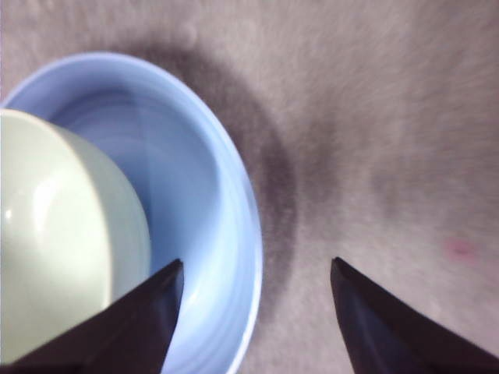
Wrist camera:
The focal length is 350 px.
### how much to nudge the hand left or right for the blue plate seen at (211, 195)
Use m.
0.025 metres to the left

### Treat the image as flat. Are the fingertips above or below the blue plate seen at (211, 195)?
below

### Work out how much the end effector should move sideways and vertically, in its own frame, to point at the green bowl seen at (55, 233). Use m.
0.120 metres to the left / 0.030 metres down

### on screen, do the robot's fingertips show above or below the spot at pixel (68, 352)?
above

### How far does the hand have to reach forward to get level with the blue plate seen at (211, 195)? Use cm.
7.1 centimetres

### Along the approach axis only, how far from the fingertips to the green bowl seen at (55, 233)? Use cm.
8.2 centimetres

